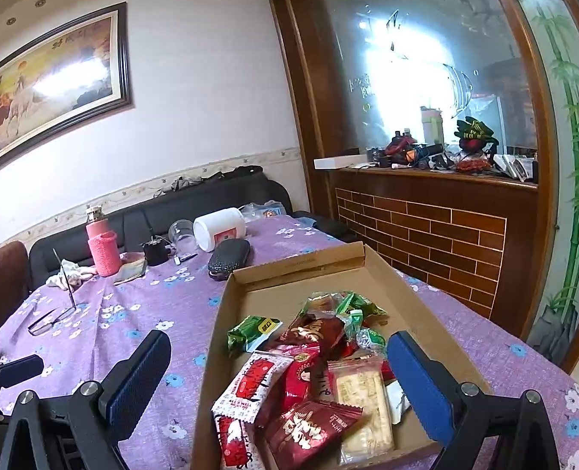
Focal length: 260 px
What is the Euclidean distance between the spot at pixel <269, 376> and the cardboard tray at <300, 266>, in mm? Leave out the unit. 218
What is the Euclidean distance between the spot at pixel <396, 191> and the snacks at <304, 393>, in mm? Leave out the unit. 957
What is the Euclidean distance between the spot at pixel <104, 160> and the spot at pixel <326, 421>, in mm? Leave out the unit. 1954
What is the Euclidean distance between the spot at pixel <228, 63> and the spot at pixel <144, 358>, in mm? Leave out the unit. 2103
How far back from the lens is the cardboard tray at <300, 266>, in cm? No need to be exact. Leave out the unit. 39
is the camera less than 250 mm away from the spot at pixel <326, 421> Yes
